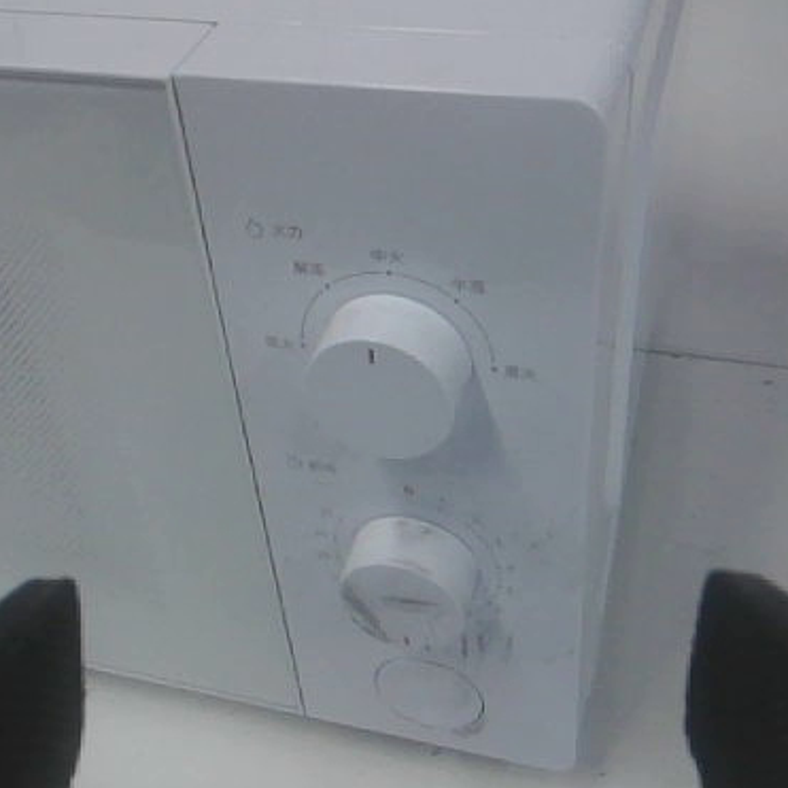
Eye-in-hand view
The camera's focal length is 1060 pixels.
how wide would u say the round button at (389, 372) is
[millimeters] It measures about 35 millimeters.
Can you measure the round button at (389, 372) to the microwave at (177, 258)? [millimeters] Roughly 61 millimeters.
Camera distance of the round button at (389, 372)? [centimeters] The round button at (389, 372) sits about 24.0 centimeters away.
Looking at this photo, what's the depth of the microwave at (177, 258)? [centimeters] The depth is 25.7 centimeters.
